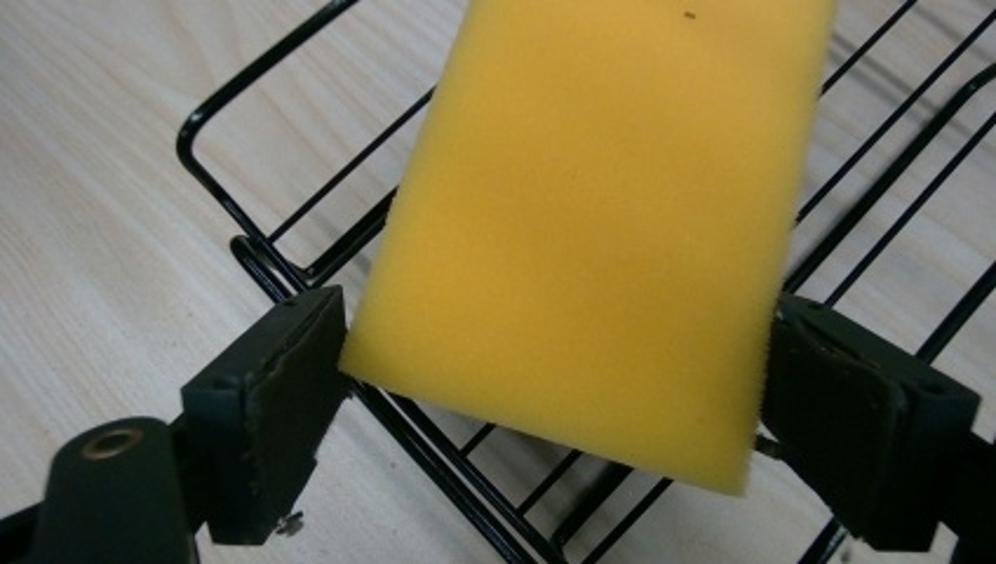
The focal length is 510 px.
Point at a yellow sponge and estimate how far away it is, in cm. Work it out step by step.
Pixel: (564, 311)
Endpoints: (407, 169), (784, 248)
Apparent size = √((784 − 407)² + (248 − 169)²) = 385 px
True size ≈ 6.8 cm
Depth = focal length × true size ÷ apparent size = 510 × 6.8 ÷ 385 = 9.0 cm
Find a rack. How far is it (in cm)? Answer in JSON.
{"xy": [562, 518], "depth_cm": 14.2}
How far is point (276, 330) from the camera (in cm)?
7.7
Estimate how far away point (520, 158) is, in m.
0.090
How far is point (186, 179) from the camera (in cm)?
17.0
